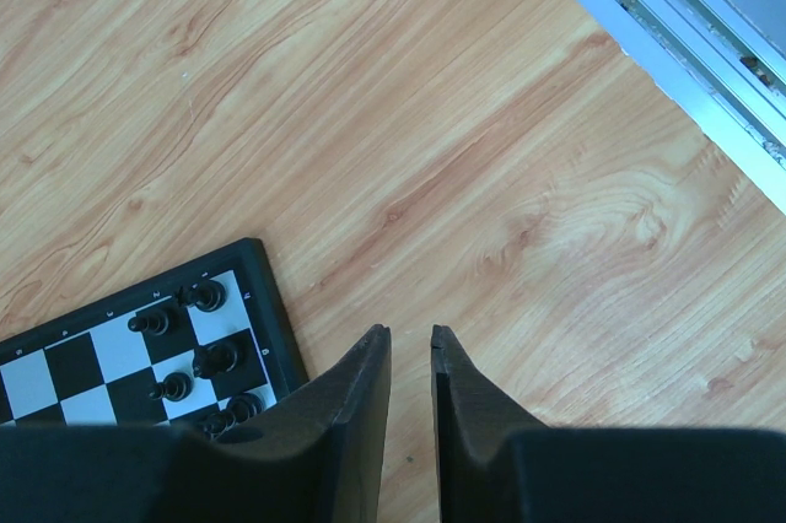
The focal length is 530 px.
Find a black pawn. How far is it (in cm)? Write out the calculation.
Pixel: (147, 322)
Edges: (129, 322), (168, 322)
Size in pixels = 168 - 129 = 39 px
True size ~ 2.0 cm
Depth = focal length * true size / size in pixels = 530 * 2.0 / 39 = 27.2 cm
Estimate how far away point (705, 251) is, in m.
0.26
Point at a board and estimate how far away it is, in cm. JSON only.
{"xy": [73, 373], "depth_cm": 30.1}
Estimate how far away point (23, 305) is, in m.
0.33
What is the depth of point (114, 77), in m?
0.32
